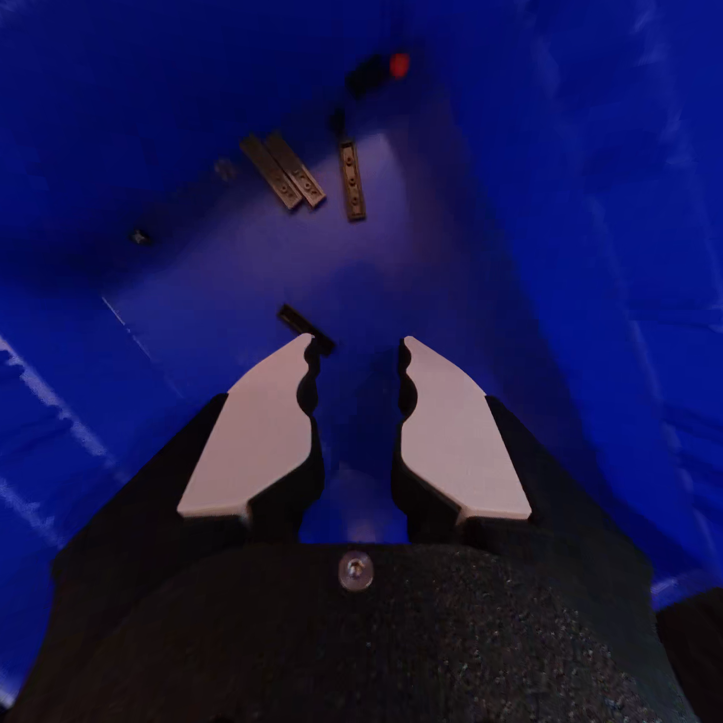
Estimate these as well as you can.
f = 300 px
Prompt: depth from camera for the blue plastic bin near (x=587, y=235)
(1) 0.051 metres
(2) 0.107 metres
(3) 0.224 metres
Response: (2)

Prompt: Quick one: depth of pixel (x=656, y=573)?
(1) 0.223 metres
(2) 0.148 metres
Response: (2)

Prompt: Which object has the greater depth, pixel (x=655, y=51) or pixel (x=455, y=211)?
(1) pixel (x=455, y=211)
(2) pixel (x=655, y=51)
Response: (1)

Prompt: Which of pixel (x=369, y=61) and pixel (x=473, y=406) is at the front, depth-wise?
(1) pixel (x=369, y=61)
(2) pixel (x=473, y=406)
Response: (2)

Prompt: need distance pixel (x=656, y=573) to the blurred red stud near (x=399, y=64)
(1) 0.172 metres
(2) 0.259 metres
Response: (2)

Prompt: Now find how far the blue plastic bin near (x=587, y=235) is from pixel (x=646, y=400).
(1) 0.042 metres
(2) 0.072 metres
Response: (2)

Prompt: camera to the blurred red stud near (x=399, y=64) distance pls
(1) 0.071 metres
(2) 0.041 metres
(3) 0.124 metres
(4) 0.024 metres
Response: (3)

